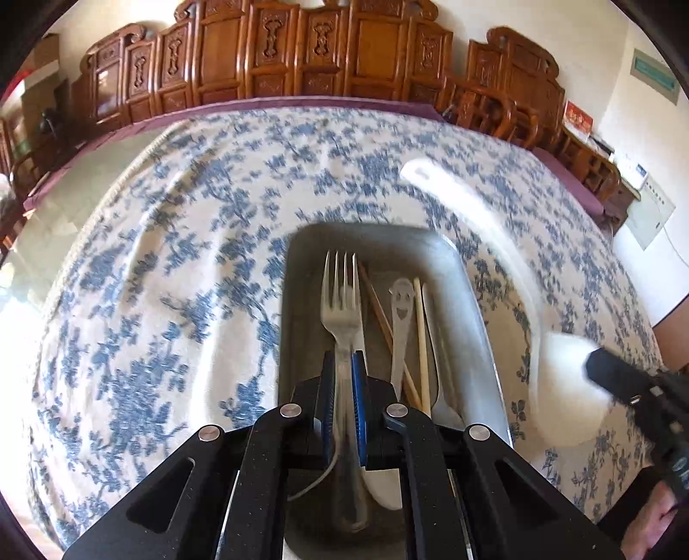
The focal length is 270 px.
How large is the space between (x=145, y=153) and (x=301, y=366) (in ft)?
1.632

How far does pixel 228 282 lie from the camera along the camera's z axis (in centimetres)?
20.7

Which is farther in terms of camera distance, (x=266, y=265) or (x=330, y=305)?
(x=266, y=265)

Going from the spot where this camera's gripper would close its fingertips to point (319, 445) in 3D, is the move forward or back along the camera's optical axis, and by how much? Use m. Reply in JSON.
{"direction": "back", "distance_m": 0.062}

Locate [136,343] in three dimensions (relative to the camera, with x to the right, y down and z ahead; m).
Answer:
(-0.170, 0.041, 0.165)

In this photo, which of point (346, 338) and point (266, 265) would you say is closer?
point (346, 338)

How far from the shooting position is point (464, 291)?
0.168 metres

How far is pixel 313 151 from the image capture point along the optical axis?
350 millimetres

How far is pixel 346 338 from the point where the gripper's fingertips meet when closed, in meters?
0.047

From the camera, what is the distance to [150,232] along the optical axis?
229 mm

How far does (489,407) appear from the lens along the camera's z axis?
129 millimetres

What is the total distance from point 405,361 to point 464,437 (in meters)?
0.118

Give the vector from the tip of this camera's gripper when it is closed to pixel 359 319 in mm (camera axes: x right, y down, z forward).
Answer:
(11, -16, 51)

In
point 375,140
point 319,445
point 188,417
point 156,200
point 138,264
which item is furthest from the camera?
point 375,140

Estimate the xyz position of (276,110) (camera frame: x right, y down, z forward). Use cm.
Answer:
(-14.9, -40.0, 46.6)

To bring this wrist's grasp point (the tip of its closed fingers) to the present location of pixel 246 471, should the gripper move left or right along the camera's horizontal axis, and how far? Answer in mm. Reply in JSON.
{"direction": "left", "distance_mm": 24}

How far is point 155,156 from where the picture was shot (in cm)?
33.5

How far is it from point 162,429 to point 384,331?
0.178 meters

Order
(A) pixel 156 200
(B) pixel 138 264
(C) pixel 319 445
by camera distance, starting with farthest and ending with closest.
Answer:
(A) pixel 156 200 → (B) pixel 138 264 → (C) pixel 319 445

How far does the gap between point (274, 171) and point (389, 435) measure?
12.92 inches

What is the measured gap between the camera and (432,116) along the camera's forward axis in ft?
2.858

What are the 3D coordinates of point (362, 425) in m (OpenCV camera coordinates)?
(0.006, 0.041, 0.074)

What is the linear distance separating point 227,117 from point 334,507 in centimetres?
64.6

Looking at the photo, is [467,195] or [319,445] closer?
[319,445]

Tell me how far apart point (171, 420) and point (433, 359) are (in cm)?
19.5

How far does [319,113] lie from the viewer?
1.509 ft

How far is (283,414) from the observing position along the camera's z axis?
7.7cm
